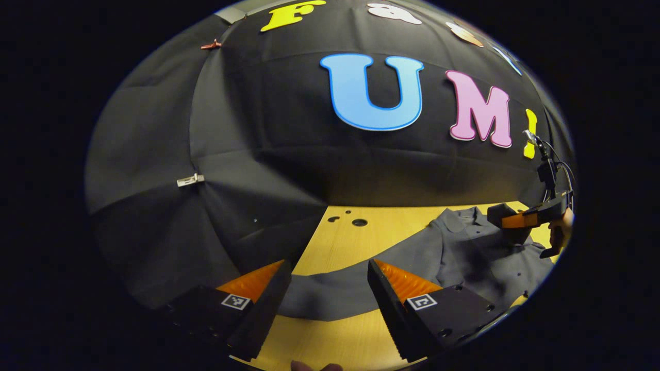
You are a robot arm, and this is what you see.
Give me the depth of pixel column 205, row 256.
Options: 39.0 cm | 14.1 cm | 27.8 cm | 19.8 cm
39.0 cm
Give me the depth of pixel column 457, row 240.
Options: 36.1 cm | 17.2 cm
36.1 cm
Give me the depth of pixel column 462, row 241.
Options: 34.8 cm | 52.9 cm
34.8 cm
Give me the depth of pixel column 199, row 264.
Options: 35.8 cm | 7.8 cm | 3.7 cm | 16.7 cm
35.8 cm
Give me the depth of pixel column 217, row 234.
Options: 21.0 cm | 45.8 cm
45.8 cm
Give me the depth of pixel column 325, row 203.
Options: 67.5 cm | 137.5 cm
67.5 cm
